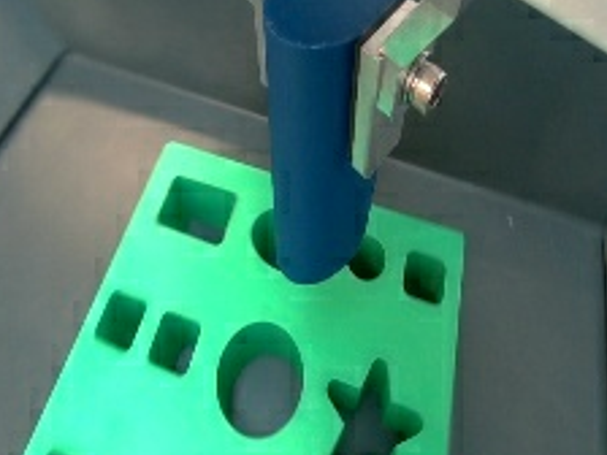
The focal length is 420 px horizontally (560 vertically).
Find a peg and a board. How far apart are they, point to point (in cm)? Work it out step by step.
Peg: at (326, 117), depth ≈ 12.2 cm
Board: at (166, 280), depth ≈ 28.5 cm
Difference in the image plane ≈ 11.6 cm
Depth difference = 28.5 − 12.2 = 16.3 cm
Straight-line distance = √(difference in the image plane² + depth difference²) = √(11.6² + 16.3²) = 20.0 cm
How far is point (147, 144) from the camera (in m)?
0.399
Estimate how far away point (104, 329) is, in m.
0.279
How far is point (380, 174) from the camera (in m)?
0.380
